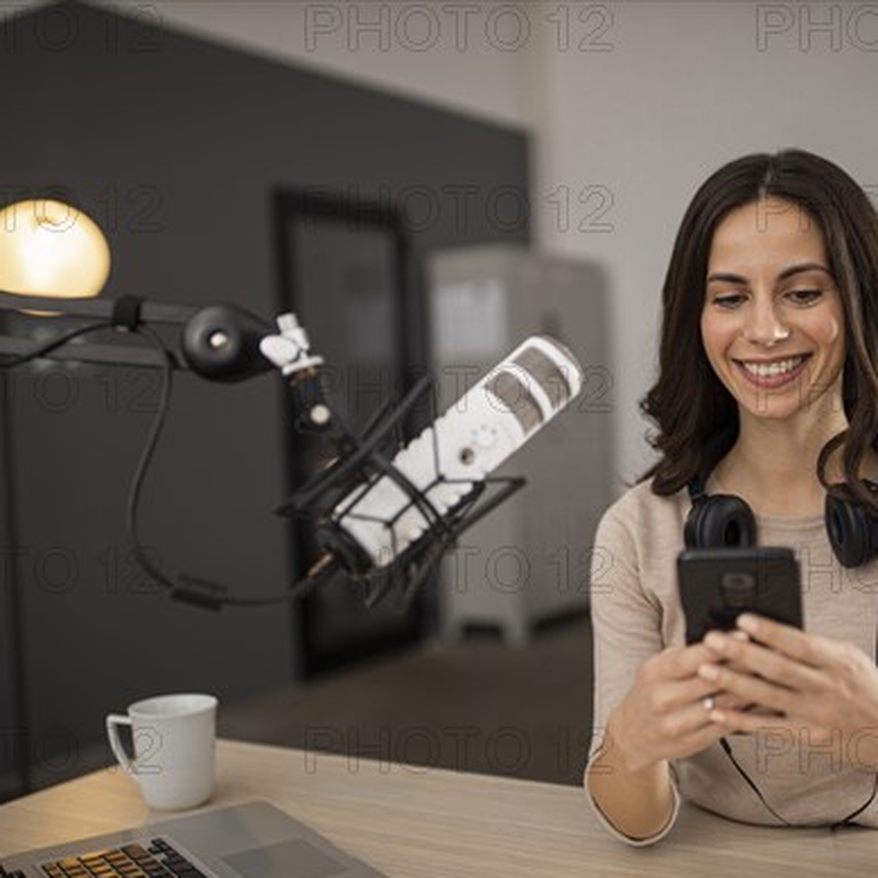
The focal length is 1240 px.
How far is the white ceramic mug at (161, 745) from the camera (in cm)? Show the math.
Edge pixels: (161, 695), (161, 812)
Actual span parallel to the image plane ≈ 12.3 cm
Span in the image = 812 - 695 = 117 px
Distance from the camera = focal length × actual span / span in the image = 1240 × 12.3 / 117 = 130.4 cm
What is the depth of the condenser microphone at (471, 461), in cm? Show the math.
Edge pixels: (354, 543), (571, 353)
Actual span parallel to the image plane ≈ 21.5 cm
Span in the image = √((571 - 354)² + (543 - 353)²) = 288 px
Distance from the camera = focal length × actual span / span in the image = 1240 × 21.5 / 288 = 92.6 cm
